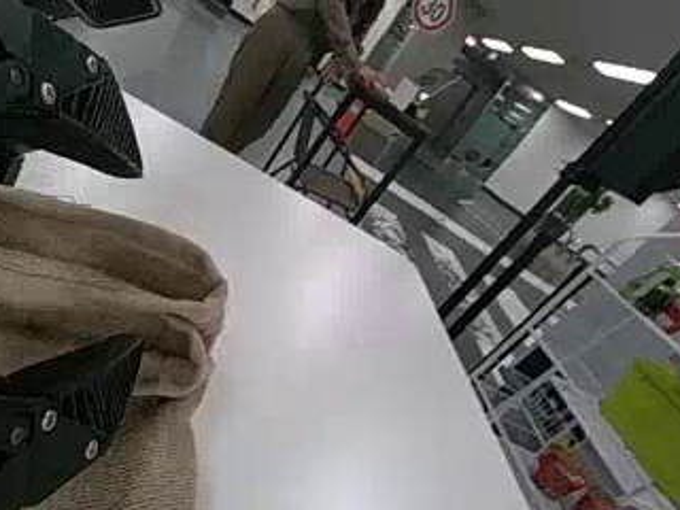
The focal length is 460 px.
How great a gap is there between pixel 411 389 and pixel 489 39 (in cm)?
855.6

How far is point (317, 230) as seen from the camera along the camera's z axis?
669 millimetres

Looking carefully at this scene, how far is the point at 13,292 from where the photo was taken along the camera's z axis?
0.744ft

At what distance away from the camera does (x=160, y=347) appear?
258 millimetres

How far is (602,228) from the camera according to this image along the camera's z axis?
26.185ft

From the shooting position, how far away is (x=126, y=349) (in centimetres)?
18.5

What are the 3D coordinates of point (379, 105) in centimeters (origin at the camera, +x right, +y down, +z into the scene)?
(13.7, -53.4, 165.3)

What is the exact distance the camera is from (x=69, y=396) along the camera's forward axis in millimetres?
144

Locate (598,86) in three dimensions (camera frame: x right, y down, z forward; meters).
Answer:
(3.722, -2.447, 6.869)

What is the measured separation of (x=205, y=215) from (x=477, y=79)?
335.56 inches

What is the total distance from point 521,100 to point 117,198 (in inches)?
337.53

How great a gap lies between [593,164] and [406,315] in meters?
1.52

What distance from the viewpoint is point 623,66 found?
581.9 cm

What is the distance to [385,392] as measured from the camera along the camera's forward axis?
1.469 ft

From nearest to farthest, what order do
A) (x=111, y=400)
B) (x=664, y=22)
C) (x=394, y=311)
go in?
(x=111, y=400) < (x=394, y=311) < (x=664, y=22)

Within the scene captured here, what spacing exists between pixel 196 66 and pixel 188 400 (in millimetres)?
4151

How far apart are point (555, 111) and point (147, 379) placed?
8726 millimetres

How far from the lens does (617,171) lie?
1.77 meters

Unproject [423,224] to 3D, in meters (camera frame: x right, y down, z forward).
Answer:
(0.915, -0.340, 5.171)

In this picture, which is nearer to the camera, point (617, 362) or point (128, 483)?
point (128, 483)

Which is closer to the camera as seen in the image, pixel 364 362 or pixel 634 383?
pixel 364 362

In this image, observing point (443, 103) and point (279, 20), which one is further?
point (443, 103)

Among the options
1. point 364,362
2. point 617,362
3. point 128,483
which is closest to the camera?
point 128,483
